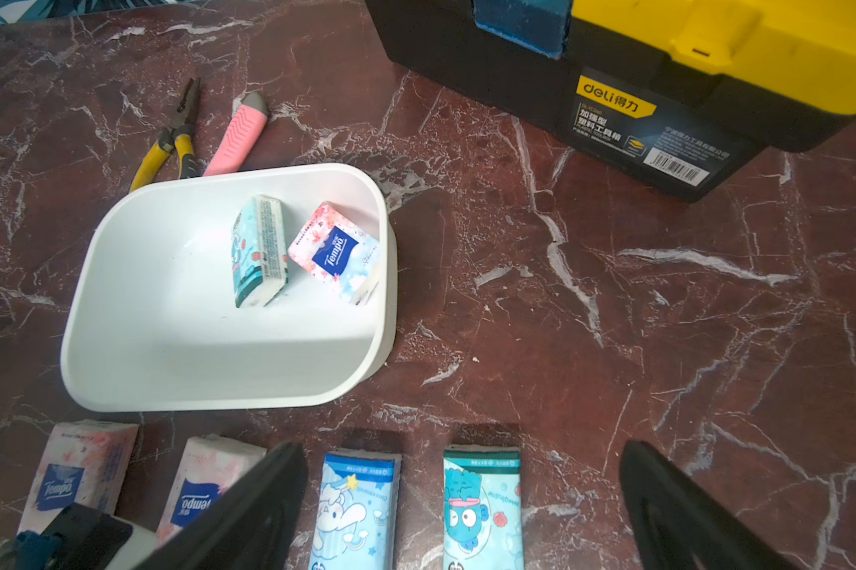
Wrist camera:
To reach the teal packet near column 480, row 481, which vertical direction in the picture must the white storage box near column 162, row 347 travel? Return JSON.

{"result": "down"}

Which way must the teal packet move to reach the yellow-lidded black toolbox near column 676, row 72, left or right? Return JSON.

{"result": "right"}

Find the teal packet in the image. Is the white storage box near column 162, row 347 to the right or left of it? Return JSON.

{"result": "left"}

depth relative to the camera, the yellow-lidded black toolbox near column 676, row 72 vs the white storage box near column 162, row 347: farther or closer? Return JSON.

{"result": "closer"}

On the screen, to get to the yellow-lidded black toolbox near column 676, row 72, which vertical direction does the teal packet need to take? Return JSON.

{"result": "up"}

